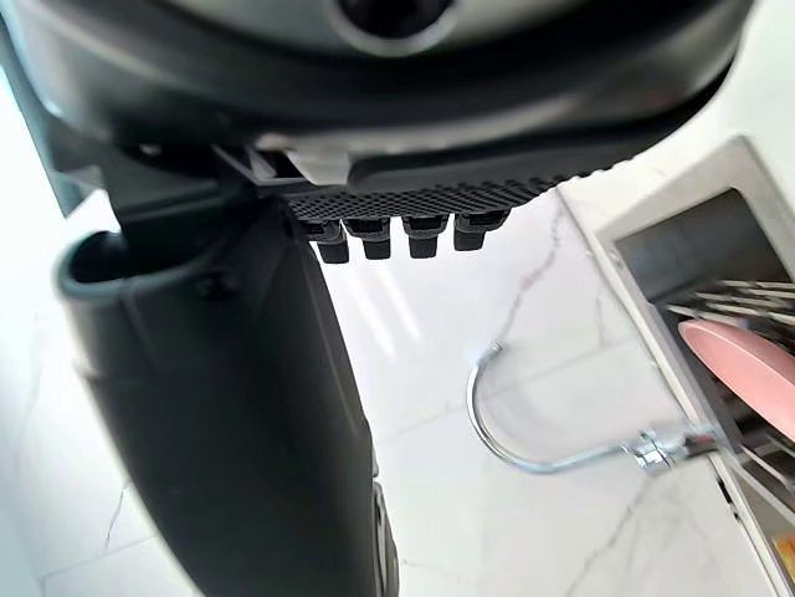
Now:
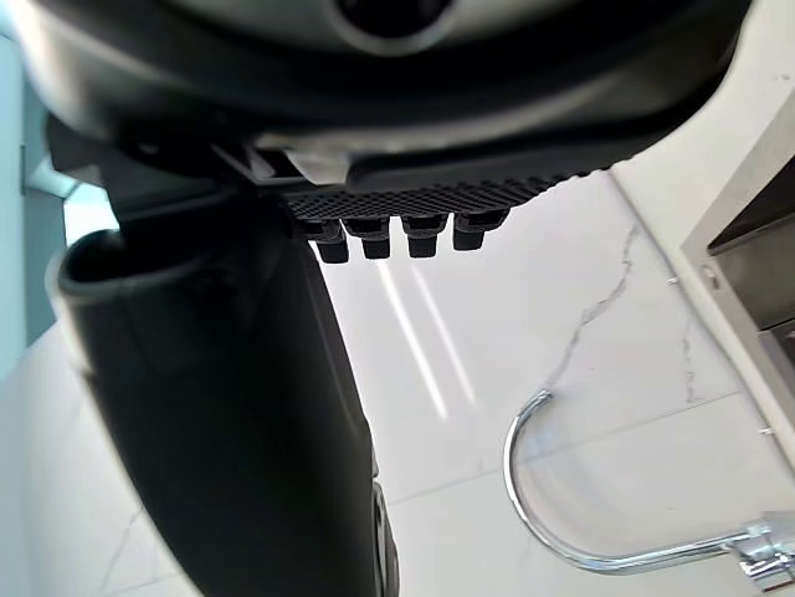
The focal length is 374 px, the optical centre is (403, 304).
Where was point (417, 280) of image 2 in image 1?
hidden
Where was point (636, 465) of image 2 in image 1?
[563, 395]
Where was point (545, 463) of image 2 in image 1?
[498, 400]
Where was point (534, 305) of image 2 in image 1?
[485, 276]
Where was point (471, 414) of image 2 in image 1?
[438, 369]
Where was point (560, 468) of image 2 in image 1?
[509, 403]
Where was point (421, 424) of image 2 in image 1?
[396, 380]
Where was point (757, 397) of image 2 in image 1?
[647, 339]
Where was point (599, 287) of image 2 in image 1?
[536, 260]
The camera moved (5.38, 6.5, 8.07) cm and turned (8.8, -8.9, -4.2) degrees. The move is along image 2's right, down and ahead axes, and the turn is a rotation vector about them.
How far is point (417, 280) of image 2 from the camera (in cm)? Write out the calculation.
Match in image 1: hidden, so can't triangulate
Depth: about 66.1 cm
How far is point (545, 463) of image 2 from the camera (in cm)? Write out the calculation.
Match in image 1: (498, 400)
Lens distortion: small
Corrected for the turn = (498, 400) rotated by (-8.8, 8.9, 4.2) degrees = (560, 482)
Disparity in y = 482 - 463 = 19 px
Pixels from centre = 482 - 304 = 178 px
Depth = (focal length * move down - pixels from centre * move ahead) / disparity = (374 * 6.5 - 178 * 8.07) / 19 = (2431 - 1436.46) / 19 = 994.54 / 19 = 52.3 cm
